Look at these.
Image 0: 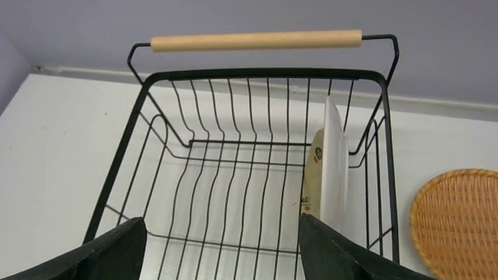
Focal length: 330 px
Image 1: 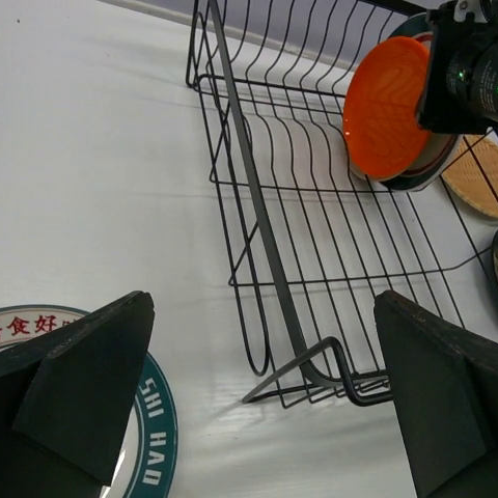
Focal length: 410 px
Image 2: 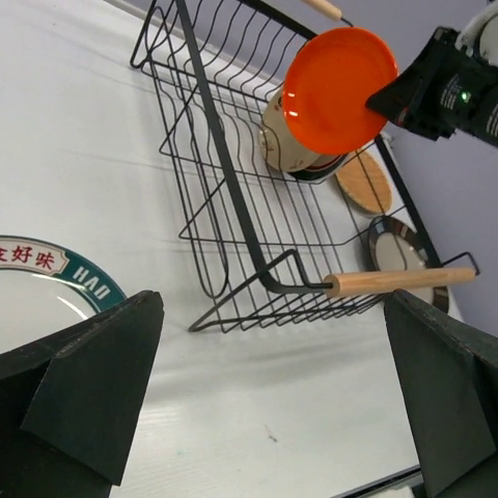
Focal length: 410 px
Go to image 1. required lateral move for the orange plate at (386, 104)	Right.
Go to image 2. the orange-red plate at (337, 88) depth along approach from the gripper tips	384 millimeters.
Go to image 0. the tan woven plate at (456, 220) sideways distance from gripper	294 millimeters right.
